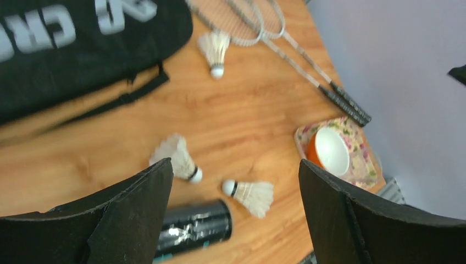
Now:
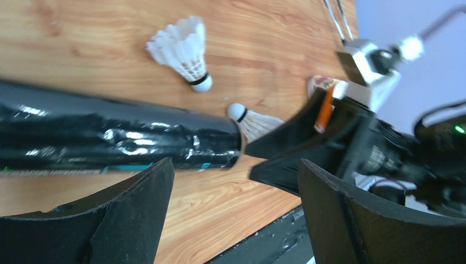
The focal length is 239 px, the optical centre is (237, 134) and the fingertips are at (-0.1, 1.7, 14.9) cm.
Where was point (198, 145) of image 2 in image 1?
[194, 230]
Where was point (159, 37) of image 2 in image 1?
[157, 153]
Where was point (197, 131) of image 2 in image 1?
[191, 220]
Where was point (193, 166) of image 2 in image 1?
[195, 247]
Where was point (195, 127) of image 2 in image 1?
[190, 217]
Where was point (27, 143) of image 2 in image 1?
out of view
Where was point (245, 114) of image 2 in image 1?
[236, 187]
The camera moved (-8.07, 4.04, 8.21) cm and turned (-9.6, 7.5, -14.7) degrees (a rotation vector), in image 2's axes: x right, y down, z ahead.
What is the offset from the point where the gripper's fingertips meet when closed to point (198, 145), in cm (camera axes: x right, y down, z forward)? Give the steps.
Same point in image 1: (194, 230)
Lens distortion: small
Corrected for the turn = (194, 230) rotated by (9.6, -7.5, 14.7) degrees = (146, 172)
Parallax in x = 146 - 198 = -52 px
Pixels from centre = 146 - 237 = -91 px
Depth = (focal length · move right - pixels from centre · move ahead) / parallax = (239 · (-8.07) - (-91) · 8.21) / (-52) = (-1928.73 - (-747.11)) / (-52) = -1181.62 / (-52) = 22.7 cm
Right of the camera = (x - centre x) · depth / focal length = (198 - 237) · 22.7 / 239 = -3.7 cm
Down from the camera = (y - centre y) · depth / focal length = (145 - 134) · 22.7 / 239 = 1.0 cm
From the fingertips = (right, down, depth) - fingertips = (-3.7, 1.0, 22.7) - (-0.1, 1.7, 14.9) = (-3.6, -0.7, 7.8) cm
Between the fingers? no
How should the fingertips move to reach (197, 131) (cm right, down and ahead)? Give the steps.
Same point in image 1: (191, 220)
Lens distortion: small
Corrected for the turn = (191, 220) rotated by (9.6, -7.5, 14.7) degrees = (145, 162)
Parallax in x = 145 - 197 = -52 px
Pixels from centre = 145 - 237 = -92 px
Depth = (focal length · move right - pixels from centre · move ahead) / parallax = (239 · (-8.07) - (-92) · 8.21) / (-52) = (-1928.73 - (-755.32)) / (-52) = -1173.41 / (-52) = 22.6 cm
Right of the camera = (x - centre x) · depth / focal length = (197 - 237) · 22.6 / 239 = -3.8 cm
Down from the camera = (y - centre y) · depth / focal length = (131 - 134) · 22.6 / 239 = -0.3 cm
From the fingertips = (right, down, depth) - fingertips = (-3.8, -0.3, 22.6) - (-0.1, 1.7, 14.9) = (-3.7, -2.0, 7.7) cm
Between the fingers? no
